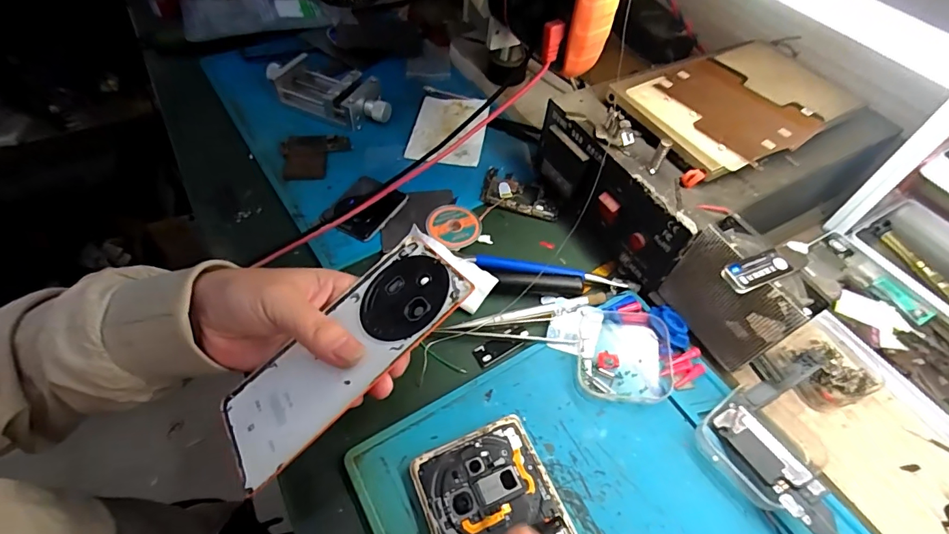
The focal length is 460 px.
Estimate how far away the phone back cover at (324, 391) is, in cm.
27.0
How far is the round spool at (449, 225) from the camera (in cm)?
38.6
